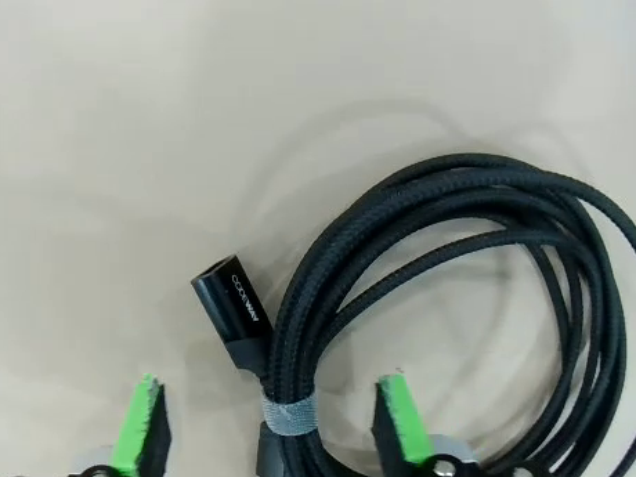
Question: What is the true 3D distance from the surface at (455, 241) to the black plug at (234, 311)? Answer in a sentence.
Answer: The surface at (455, 241) and the black plug at (234, 311) are 6.8 cm apart.

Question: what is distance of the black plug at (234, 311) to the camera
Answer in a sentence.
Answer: Along the camera's viewing axis, the black plug at (234, 311) is 13.8 cm out.

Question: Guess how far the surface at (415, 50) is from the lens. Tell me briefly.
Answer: The surface at (415, 50) is at a depth of 14.6 cm.

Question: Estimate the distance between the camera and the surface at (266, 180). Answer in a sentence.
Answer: The surface at (266, 180) lies at roughly 14.7 cm from the camera.

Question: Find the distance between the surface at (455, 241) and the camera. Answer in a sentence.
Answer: From where the picture was taken, the surface at (455, 241) is about 14.6 cm away.

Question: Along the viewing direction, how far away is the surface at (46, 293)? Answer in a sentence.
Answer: Looking through the camera, the surface at (46, 293) is about 14.2 cm away.

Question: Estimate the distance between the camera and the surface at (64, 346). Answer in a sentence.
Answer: Judging by eye, the surface at (64, 346) is 14.6 cm from the camera.

